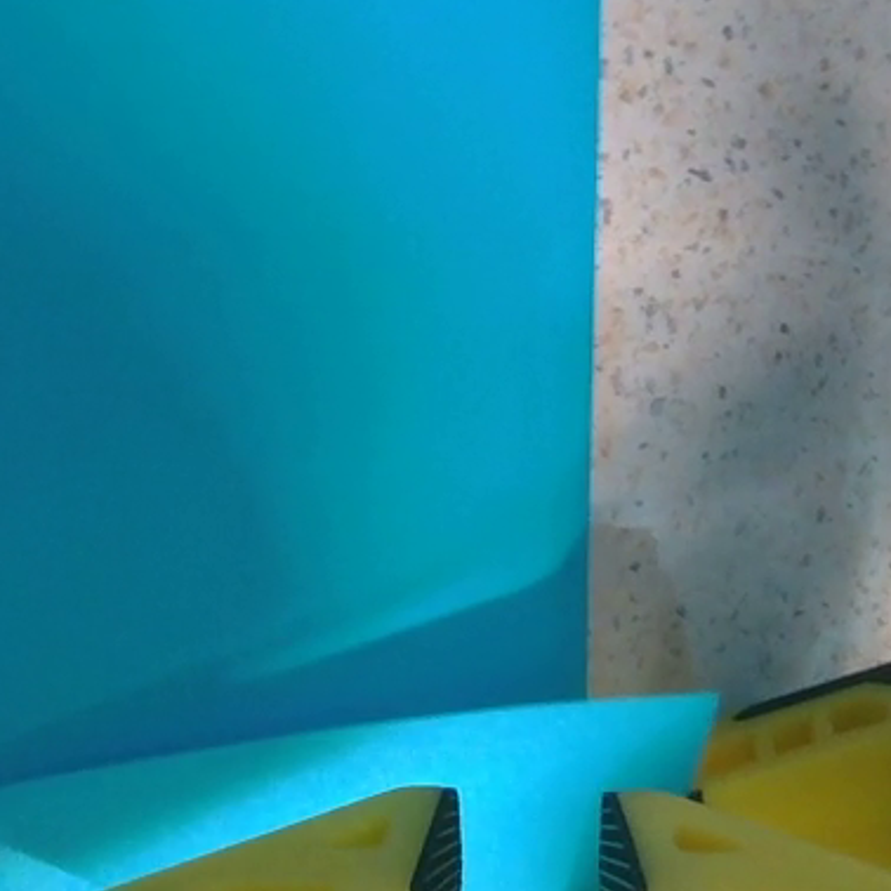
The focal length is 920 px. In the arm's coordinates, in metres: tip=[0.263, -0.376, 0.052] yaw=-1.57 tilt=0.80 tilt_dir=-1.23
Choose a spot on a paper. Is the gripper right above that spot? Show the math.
Paper: at (34, 847)
Where the gripper would land: (329, 706)
Offset right in the image ≈ -0.037 m
Offset up in the image ≈ -0.004 m
Image right, in the arm's axes = (cos(yaw), sin(yaw)) = (cos(-1.57), sin(-1.57)) = (0.001, -1.000)
Image up, in the arm's axes = (-sin(yaw), cos(yaw)) = (1.000, 0.001)
Move = offset right · image right + offset up · image up = -0.037 · (0.001, -1.000) + (-0.004) · (1.000, 0.001) = (-0.004, 0.037) m
Target = tip + move = (0.263, -0.376) + (-0.004, 0.037) = (0.259, -0.339) m
Distance to move = √((-0.004)² + 0.037²) = 0.037 m
Lined up (within 0.02 m)? 0.037 ≥ 0.02, so no
